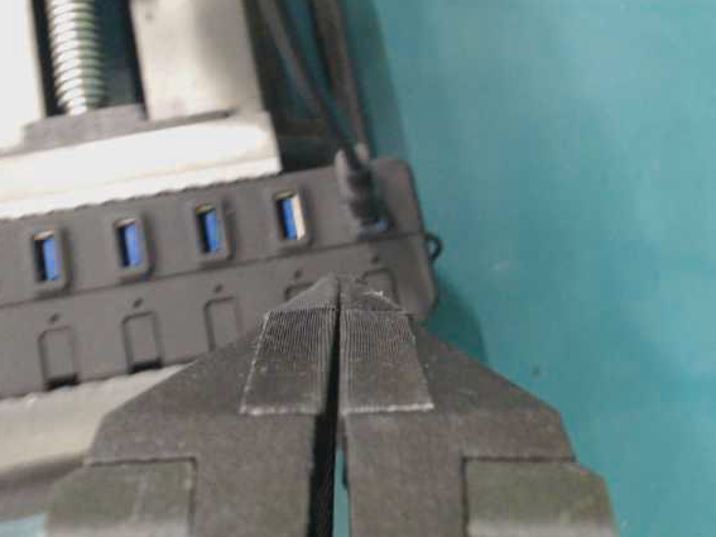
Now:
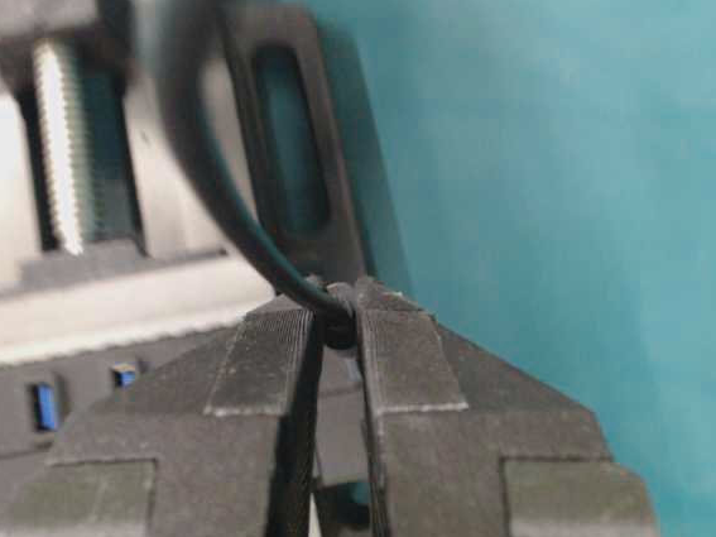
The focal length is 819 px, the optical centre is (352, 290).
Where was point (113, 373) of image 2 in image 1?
[117, 230]
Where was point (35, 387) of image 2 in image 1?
[39, 240]
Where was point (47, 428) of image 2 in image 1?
[50, 278]
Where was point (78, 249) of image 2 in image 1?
[81, 113]
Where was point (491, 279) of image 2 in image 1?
[491, 171]
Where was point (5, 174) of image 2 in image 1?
[8, 48]
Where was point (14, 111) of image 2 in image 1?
out of view
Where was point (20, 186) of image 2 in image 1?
[24, 59]
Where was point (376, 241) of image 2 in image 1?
[377, 132]
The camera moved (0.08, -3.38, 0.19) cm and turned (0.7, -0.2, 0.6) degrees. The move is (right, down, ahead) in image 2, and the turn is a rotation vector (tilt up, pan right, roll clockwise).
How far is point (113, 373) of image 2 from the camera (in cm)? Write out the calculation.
In image 1: (117, 230)
Lens distortion: small
Without the rotation = (117, 230) rotated by (-0.7, 0.2, -0.6) degrees = (120, 243)
Disparity in y = 243 − 373 = -130 px
Pixels from centre = 243 − 290 = -47 px
Depth = (focal length × move down − pixels from centre × move ahead) ÷ disparity = (819 × (-3.38) − (-47) × 0.19) ÷ (-130) = (-2768.22 − (-8.93)) ÷ (-130) = -2759.29 ÷ (-130) = 21.2 cm
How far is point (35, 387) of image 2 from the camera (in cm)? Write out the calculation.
In image 1: (39, 240)
Lens distortion: small
Without the rotation = (39, 240) rotated by (-0.7, 0.2, -0.6) degrees = (42, 253)
Disparity in y = 253 − 387 = -134 px
Pixels from centre = 253 − 290 = -37 px
Depth = (focal length × move down − pixels from centre × move ahead) ÷ disparity = (819 × (-3.38) − (-37) × 0.19) ÷ (-134) = (-2768.22 − (-7.03)) ÷ (-134) = -2761.19 ÷ (-134) = 20.6 cm
